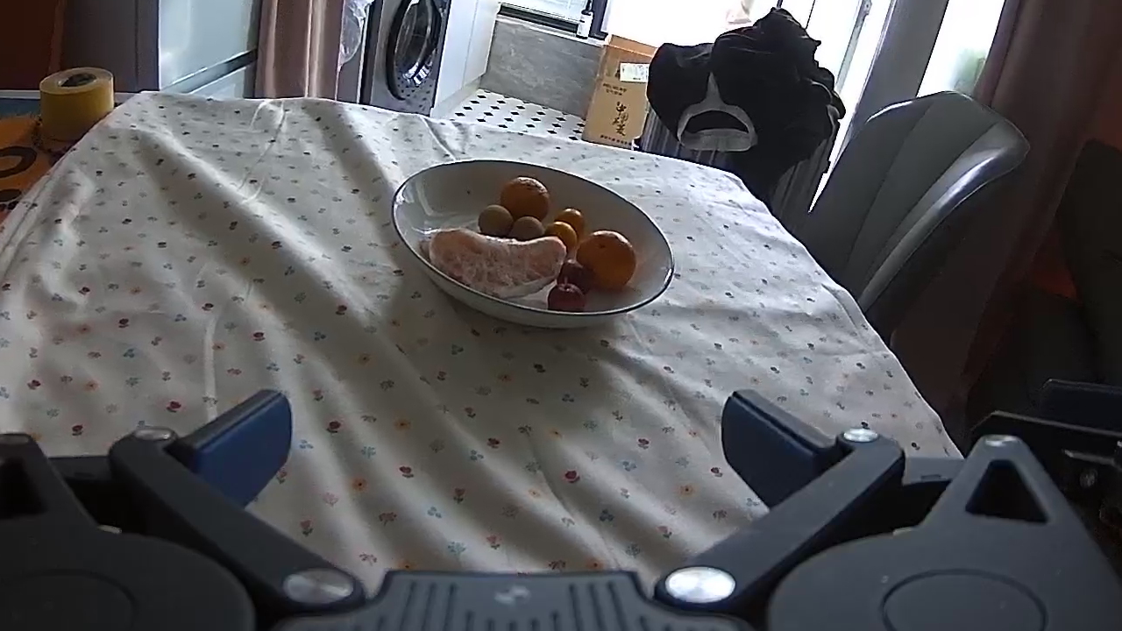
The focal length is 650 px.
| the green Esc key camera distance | Not found. |
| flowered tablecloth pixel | (211, 287) |
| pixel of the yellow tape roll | (74, 102) |
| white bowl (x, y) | (422, 207) |
